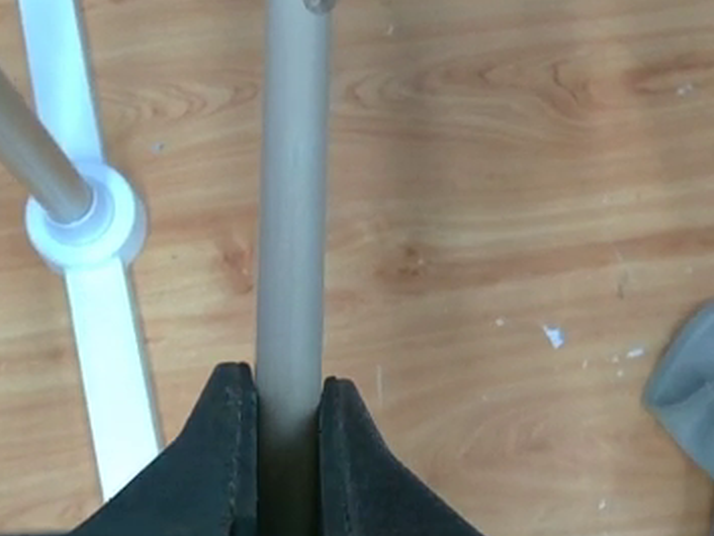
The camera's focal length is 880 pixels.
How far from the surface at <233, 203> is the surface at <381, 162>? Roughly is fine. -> approximately 3 inches
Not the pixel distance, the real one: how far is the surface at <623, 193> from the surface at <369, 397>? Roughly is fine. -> approximately 7 inches
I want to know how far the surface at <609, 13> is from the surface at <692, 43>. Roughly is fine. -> approximately 2 inches
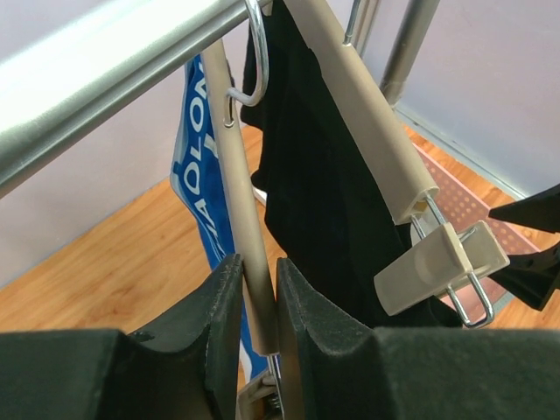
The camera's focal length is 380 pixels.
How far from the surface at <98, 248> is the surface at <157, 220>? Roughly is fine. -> approximately 4 inches
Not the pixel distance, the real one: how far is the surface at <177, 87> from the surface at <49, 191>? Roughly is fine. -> approximately 10 inches
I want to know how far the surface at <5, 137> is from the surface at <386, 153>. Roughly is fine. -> approximately 6 inches
